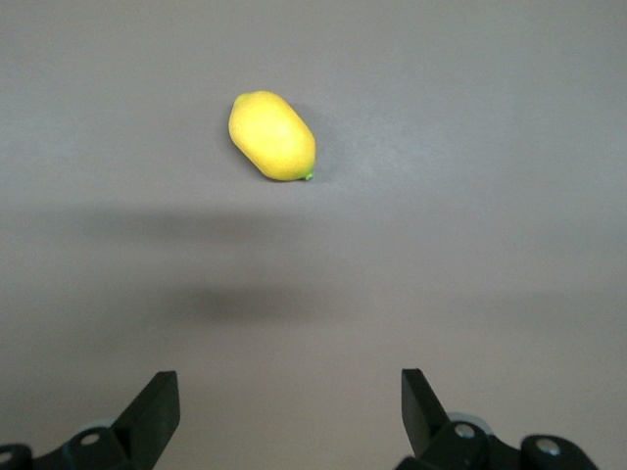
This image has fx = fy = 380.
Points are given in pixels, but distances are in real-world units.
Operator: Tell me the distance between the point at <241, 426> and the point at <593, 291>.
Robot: Approx. 39.7cm.
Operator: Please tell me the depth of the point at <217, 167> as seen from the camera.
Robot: Approx. 36.2cm.
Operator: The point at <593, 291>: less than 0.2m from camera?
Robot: No.
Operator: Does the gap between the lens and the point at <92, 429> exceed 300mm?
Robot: No.
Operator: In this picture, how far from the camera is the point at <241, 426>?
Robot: Approx. 40.1cm.
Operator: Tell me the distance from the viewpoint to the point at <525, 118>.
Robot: Approx. 36.5cm.
